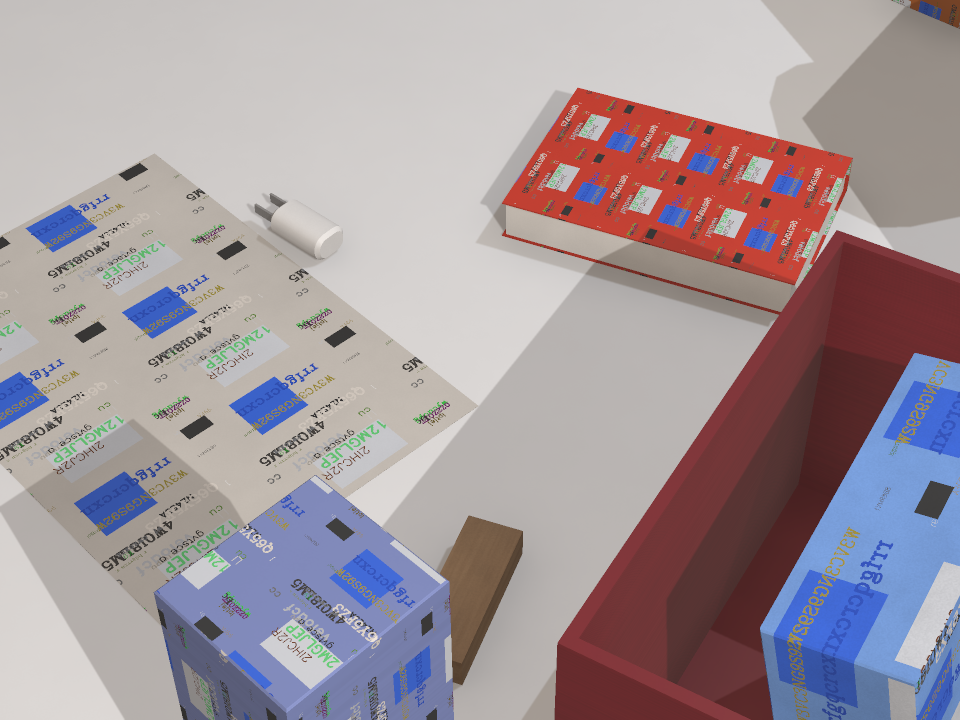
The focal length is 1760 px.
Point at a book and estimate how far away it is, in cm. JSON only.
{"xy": [678, 199], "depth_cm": 102.9}
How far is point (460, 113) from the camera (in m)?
1.13
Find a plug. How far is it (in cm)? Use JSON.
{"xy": [303, 227], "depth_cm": 102.7}
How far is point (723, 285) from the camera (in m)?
1.00
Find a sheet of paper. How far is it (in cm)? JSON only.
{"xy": [187, 376], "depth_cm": 96.8}
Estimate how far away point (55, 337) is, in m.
0.99
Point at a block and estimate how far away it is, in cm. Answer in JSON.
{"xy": [478, 584], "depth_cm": 84.5}
